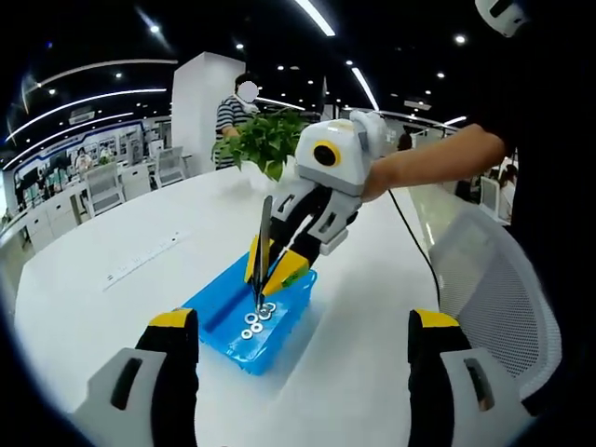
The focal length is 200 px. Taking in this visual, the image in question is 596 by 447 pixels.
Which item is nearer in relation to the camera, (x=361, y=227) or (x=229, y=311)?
(x=229, y=311)

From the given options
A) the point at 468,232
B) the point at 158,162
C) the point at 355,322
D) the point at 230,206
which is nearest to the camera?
the point at 355,322

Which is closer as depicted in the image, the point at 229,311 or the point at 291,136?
the point at 229,311

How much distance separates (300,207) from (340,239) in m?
0.055

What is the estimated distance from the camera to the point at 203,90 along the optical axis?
2.337m

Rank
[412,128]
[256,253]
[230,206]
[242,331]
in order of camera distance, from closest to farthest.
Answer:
[256,253], [242,331], [230,206], [412,128]

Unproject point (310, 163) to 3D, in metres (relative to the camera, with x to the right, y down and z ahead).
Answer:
(0.009, -0.061, 0.191)

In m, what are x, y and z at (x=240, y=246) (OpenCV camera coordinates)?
(-0.137, 0.049, 0.422)

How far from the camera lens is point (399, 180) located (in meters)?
0.245

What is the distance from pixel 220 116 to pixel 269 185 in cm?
89.9

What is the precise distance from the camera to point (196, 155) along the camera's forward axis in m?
2.732

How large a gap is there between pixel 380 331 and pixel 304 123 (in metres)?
0.747

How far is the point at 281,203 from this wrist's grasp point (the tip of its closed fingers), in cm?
12.3

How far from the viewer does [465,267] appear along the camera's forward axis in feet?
0.994

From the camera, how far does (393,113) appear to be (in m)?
4.916

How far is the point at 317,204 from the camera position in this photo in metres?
0.227

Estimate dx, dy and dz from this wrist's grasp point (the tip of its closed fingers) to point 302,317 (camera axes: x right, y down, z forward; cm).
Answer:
(-0.3, 7.6, 14.8)

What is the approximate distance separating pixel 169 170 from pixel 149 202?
6.966 ft

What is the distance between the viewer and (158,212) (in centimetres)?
56.7

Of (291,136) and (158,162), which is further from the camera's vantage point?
(158,162)

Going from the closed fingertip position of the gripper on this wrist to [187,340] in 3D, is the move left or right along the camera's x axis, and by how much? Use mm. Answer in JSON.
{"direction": "left", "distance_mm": 56}

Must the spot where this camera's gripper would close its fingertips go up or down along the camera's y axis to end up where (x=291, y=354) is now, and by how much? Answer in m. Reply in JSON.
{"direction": "down", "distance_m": 0.103}

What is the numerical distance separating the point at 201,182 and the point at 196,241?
61.9cm

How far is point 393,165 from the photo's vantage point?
0.240 meters

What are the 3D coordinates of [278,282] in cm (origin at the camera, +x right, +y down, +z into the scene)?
(-2.0, 4.9, 16.2)

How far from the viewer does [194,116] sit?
2.511 meters

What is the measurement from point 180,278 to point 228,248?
135mm
